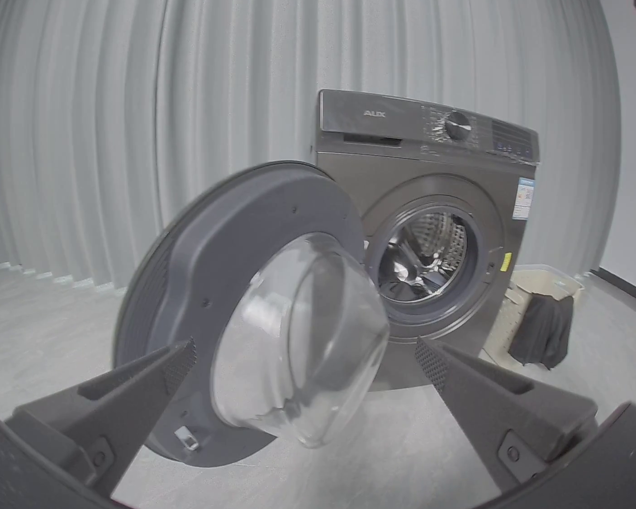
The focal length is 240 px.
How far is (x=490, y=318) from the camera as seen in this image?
2.135 feet

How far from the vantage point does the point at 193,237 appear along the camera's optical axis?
0.17 meters

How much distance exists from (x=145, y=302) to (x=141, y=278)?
0.02 metres

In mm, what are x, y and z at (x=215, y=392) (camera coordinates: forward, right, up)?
(215, -103, -147)

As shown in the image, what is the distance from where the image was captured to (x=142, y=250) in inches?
38.67

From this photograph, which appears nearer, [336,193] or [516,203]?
[336,193]

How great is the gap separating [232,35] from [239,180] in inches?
38.25

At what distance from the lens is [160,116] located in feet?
2.42

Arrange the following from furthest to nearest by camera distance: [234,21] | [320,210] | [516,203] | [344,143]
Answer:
[234,21], [516,203], [344,143], [320,210]

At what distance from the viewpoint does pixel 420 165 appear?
1.492 feet

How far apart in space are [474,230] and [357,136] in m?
0.38

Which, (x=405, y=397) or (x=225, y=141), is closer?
(x=405, y=397)

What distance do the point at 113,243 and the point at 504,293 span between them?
1665mm

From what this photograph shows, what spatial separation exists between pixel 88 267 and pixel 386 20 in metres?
2.00

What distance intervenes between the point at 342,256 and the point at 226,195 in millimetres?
193

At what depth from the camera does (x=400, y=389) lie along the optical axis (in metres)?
0.74

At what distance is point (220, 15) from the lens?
0.61 meters

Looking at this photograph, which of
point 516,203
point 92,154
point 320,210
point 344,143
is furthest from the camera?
point 92,154

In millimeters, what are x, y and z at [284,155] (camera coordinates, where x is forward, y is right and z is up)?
(915, -137, 412)

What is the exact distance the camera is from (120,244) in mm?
966

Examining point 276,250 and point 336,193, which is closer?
point 276,250

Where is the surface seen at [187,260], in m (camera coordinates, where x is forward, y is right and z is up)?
(0.162, -0.099, -0.007)

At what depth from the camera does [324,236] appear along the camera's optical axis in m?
0.32
